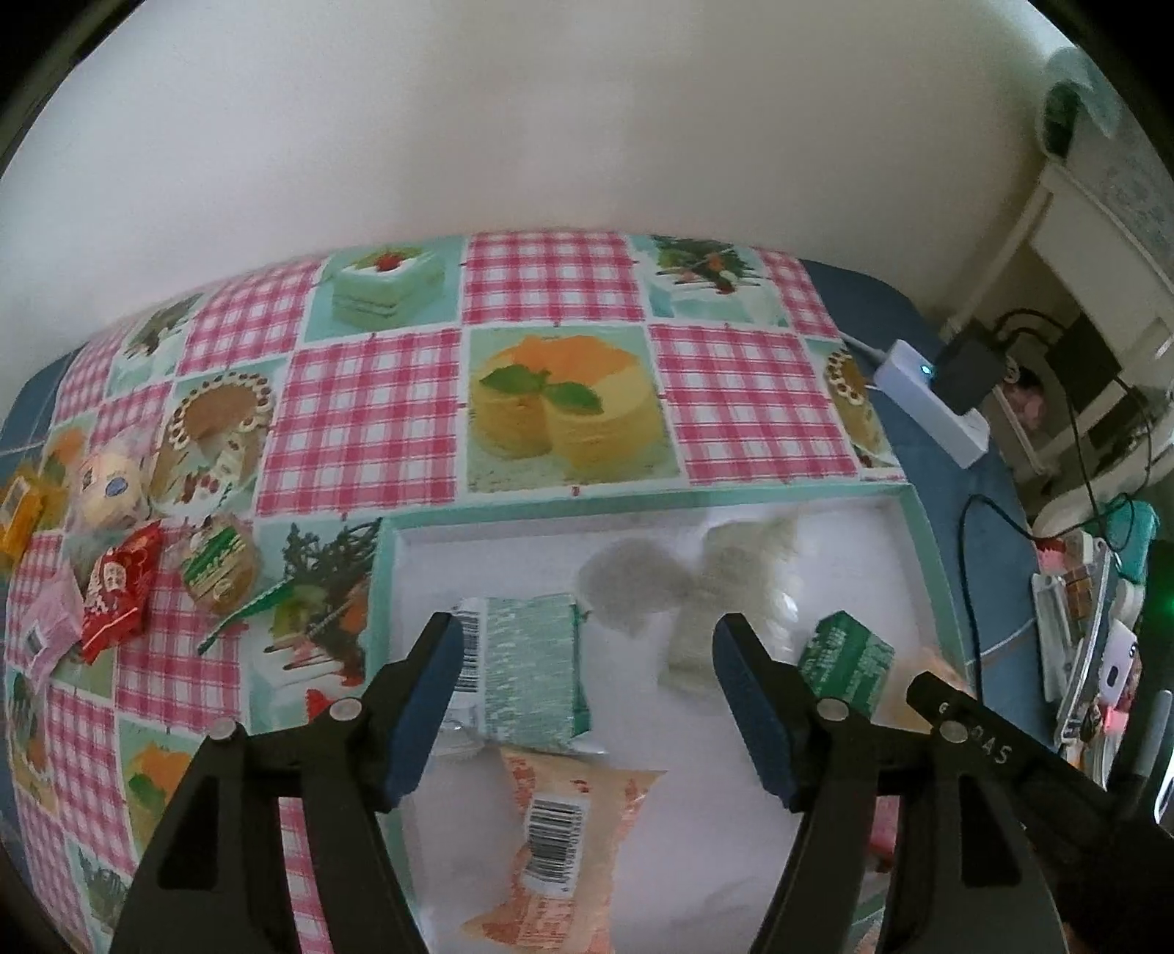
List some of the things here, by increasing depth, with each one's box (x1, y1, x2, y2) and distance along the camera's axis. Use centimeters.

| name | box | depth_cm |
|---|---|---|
| orange snack packet | [462, 747, 662, 954] | 12.9 |
| white tray | [390, 493, 944, 954] | 14.7 |
| green snack packet | [448, 594, 591, 752] | 15.6 |
| green snack packet | [798, 611, 894, 717] | 17.1 |
| clear plastic packet | [662, 517, 800, 692] | 20.7 |
| white power strip | [874, 340, 990, 468] | 27.0 |

